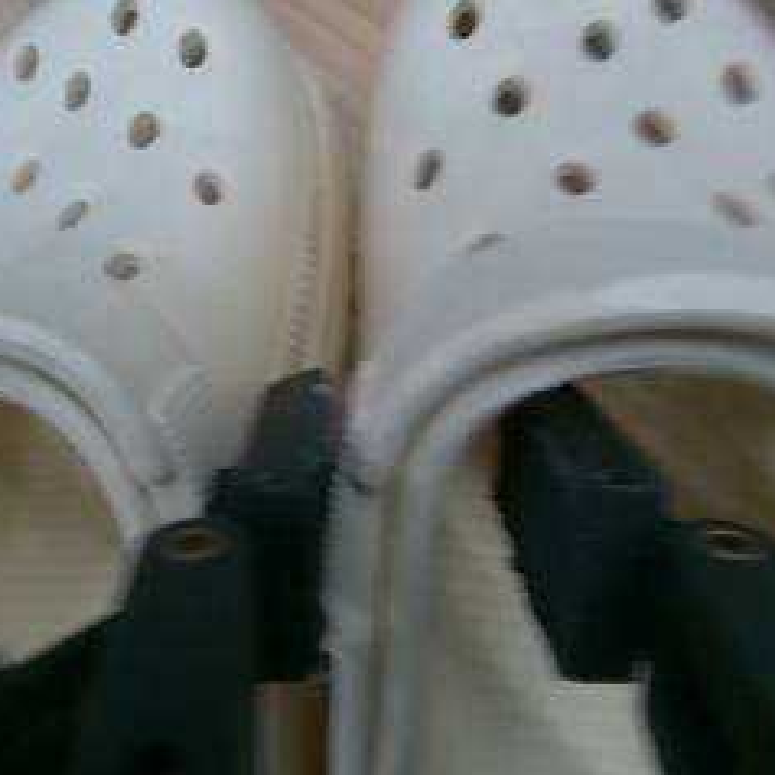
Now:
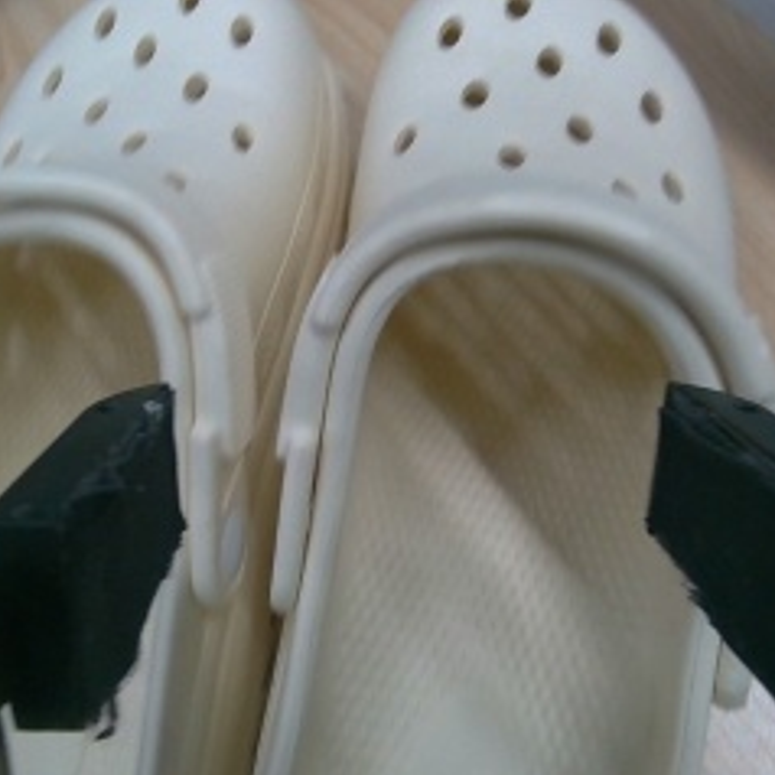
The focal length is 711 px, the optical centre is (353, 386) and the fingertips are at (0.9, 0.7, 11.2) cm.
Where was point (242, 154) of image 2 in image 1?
[210, 211]
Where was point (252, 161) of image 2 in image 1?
[223, 218]
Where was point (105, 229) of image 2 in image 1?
[17, 374]
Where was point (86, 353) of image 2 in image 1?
[59, 464]
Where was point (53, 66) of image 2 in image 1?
out of view
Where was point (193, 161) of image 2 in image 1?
[148, 229]
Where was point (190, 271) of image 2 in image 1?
[135, 426]
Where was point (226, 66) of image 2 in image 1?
[178, 97]
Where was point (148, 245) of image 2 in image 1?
[74, 394]
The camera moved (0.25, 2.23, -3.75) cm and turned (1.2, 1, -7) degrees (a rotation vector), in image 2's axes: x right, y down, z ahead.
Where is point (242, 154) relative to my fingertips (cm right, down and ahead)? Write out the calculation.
Match in image 1: (210, 211)
Lens distortion: small
Without the rotation = (210, 211) rotated by (-1.2, -1, 7) degrees = (219, 209)
Shift in y = 209 − 154 = 55 px
Pixels from centre = 209 − 386 = -177 px
Depth = (focal length × move down − pixels from centre × move ahead) ÷ shift = (711 × 2.23 − (-177) × (-3.75)) ÷ 55 = (1585.53 − 663.75) ÷ 55 = 921.78 ÷ 55 = 16.8 cm
Right of the camera = (x − centre x) × depth ÷ focal length = (242 − 353) × 16.8 ÷ 711 = -2.6 cm
Down from the camera = (y − centre y) × depth ÷ focal length = (154 − 386) × 16.8 ÷ 711 = -5.5 cm
Offset = (right, down, depth) − fingertips = (-2.6, -5.5, 16.8) − (0.9, 0.7, 11.2) = (-3.5, -6.2, 5.6) cm
Between the fingers? no
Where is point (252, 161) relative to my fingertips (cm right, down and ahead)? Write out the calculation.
Match in image 1: (223, 218)
Lens distortion: small
Without the rotation = (223, 218) rotated by (-1.2, -1, 7) degrees = (231, 218)
Shift in y = 218 − 161 = 57 px
Pixels from centre = 218 − 386 = -168 px
Depth = (focal length × move down − pixels from centre × move ahead) ÷ shift = (711 × 2.23 − (-168) × (-3.75)) ÷ 57 = (1585.53 − 630) ÷ 57 = 955.53 ÷ 57 = 16.8 cm
Right of the camera = (x − centre x) × depth ÷ focal length = (252 − 353) × 16.8 ÷ 711 = -2.4 cm
Down from the camera = (y − centre y) × depth ÷ focal length = (161 − 386) × 16.8 ÷ 711 = -5.3 cm
Offset = (right, down, depth) − fingertips = (-2.4, -5.3, 16.8) − (0.9, 0.7, 11.2) = (-3.3, -6.0, 5.6) cm
Between the fingers? no
